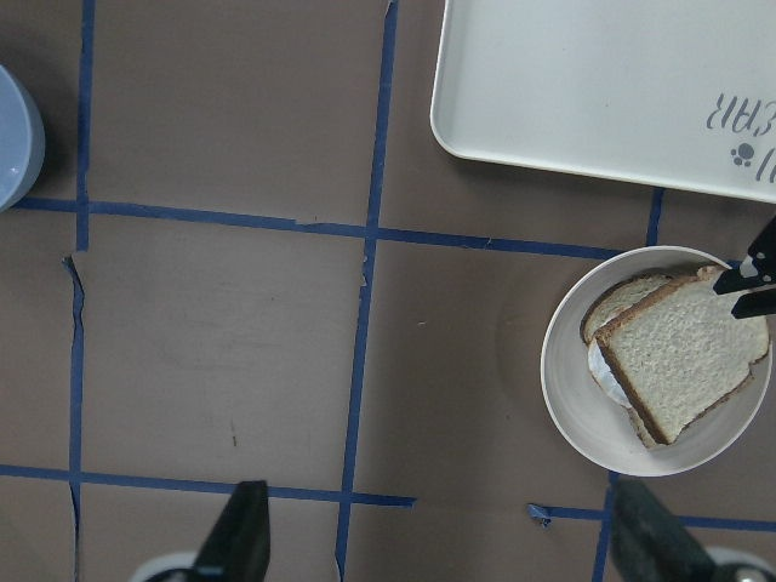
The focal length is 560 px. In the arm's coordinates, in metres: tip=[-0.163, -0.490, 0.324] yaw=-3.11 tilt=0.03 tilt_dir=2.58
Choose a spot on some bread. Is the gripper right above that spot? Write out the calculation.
Bread: pixel (677, 352)
Spot straight below the gripper: (395, 312)
Error right in the image: about 0.230 m
Error up in the image: about -0.030 m
Image right, in the arm's axes = (cos(yaw), sin(yaw)) = (cos(-3.11), sin(-3.11)) = (-1.000, -0.032)
Image up, in the arm's axes = (-sin(yaw), cos(yaw)) = (0.032, -1.000)
Move = error right * image right + error up * image up = 0.230 * (-1.000, -0.032) + (-0.030) * (0.032, -1.000) = (-0.231, 0.023) m
Target = tip + move = (-0.163, -0.490) + (-0.231, 0.023) = (-0.394, -0.467) m
Length of the move = sqrt((-0.231)^2 + 0.023^2) = 0.232 m
Lined up (within 0.02 m)? 0.232 >= 0.02, so no
